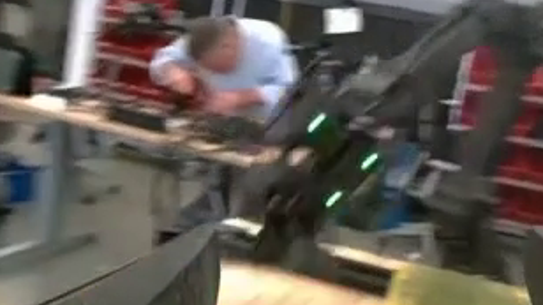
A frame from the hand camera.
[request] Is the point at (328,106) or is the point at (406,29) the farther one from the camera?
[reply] The farther one is the point at (406,29).
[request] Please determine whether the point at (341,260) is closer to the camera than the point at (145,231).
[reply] Yes.
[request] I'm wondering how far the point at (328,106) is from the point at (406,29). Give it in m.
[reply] Approximately 4.69 m.
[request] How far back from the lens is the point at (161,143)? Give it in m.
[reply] 2.30 m or so.
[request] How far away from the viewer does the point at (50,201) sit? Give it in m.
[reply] 3.16 m or so.
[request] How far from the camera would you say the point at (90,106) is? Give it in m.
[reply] Looks like 2.63 m.
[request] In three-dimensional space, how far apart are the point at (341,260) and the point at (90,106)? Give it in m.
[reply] Somewhere around 2.03 m.
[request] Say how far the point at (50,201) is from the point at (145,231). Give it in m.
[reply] Just about 0.73 m.
